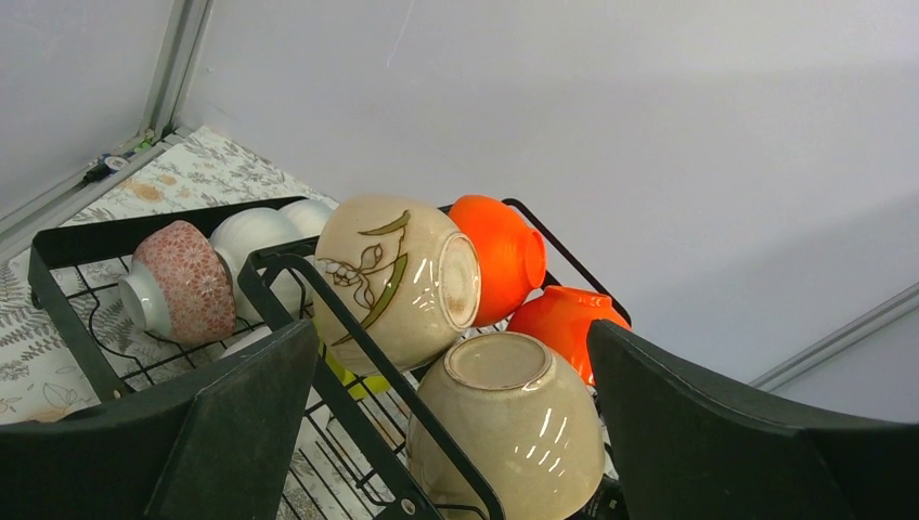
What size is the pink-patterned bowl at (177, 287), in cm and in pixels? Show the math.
Physical span: about 9.8 cm
Edges: (149, 237), (202, 342)
Span in the image = sqrt((202 - 149)^2 + (342 - 237)^2) = 118 px
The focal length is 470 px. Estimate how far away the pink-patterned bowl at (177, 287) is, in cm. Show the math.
Distance from the camera = focal length * physical span / span in the image = 470 * 9.8 / 118 = 39.0 cm
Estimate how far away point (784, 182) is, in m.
0.703
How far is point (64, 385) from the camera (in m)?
0.370
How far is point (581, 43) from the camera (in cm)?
59.7
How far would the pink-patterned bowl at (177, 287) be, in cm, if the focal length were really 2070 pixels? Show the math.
Distance from the camera = focal length * physical span / span in the image = 2070 * 9.8 / 118 = 171.9 cm
